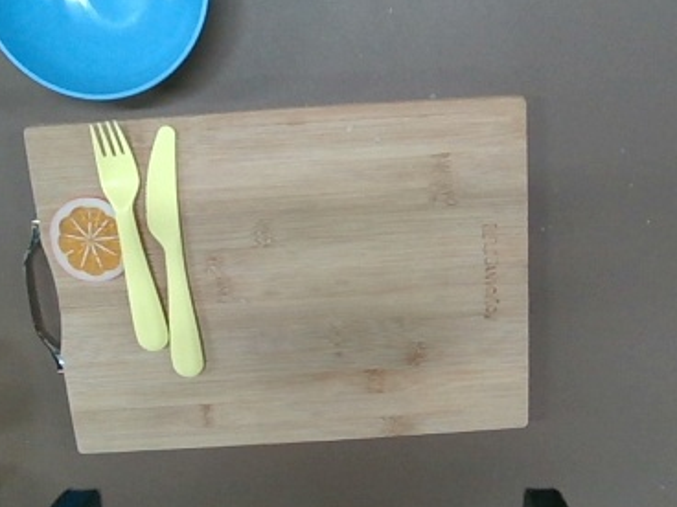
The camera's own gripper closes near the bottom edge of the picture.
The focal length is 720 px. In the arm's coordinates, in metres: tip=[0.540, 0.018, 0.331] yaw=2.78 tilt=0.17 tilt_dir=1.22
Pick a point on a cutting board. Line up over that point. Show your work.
Cutting board: pixel (359, 232)
Going straight down, the gripper lands at: (341, 204)
Gap right in the image ~ 0.012 m
Gap up in the image ~ -0.019 m
Image right, in the arm's axes = (cos(yaw), sin(yaw)) = (cos(2.78), sin(2.78)) = (-0.935, 0.354)
Image up, in the arm's axes = (-sin(yaw), cos(yaw)) = (-0.354, -0.935)
Move = gap right * image right + gap up * image up = 0.012 * (-0.935, 0.354) + (-0.019) * (-0.354, -0.935) = (-0.004, 0.022) m
New position = tip + move = (0.540, 0.018) + (-0.004, 0.022) = (0.536, 0.040) m
Length of the move = sqrt((-0.004)**2 + 0.022**2) = 0.022 m
Already lined up (within 0.02 m)? 0.022 >= 0.02, so no
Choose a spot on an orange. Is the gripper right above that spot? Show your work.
Orange: pixel (85, 237)
Going straight down, the gripper lands at: (341, 204)
Gap right in the image ~ -0.172 m
Gap up in the image ~ -0.018 m
Image right, in the arm's axes = (cos(yaw), sin(yaw)) = (cos(2.78), sin(2.78)) = (-0.935, 0.354)
Image up, in the arm's axes = (-sin(yaw), cos(yaw)) = (-0.354, -0.935)
Move = gap right * image right + gap up * image up = -0.172 * (-0.935, 0.354) + (-0.018) * (-0.354, -0.935) = (0.167, -0.044) m
New position = tip + move = (0.540, 0.018) + (0.167, -0.044) = (0.707, -0.026) m
Length of the move = sqrt(0.167**2 + (-0.044)**2) = 0.173 m
Lined up (within 0.02 m)? 0.173 >= 0.02, so no
